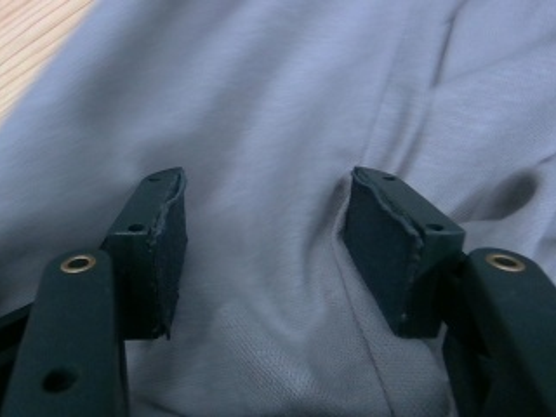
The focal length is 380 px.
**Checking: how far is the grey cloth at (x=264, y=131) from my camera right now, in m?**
Around 0.121 m.

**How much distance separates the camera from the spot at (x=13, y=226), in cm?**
Its depth is about 9.7 cm.

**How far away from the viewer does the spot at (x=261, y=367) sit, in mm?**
About 94 mm.

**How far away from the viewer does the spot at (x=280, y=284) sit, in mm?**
Estimated at 103 mm.

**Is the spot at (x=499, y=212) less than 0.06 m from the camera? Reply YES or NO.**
NO

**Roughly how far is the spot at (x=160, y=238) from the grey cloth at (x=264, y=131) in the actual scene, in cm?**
Around 5.6 cm, point to point.

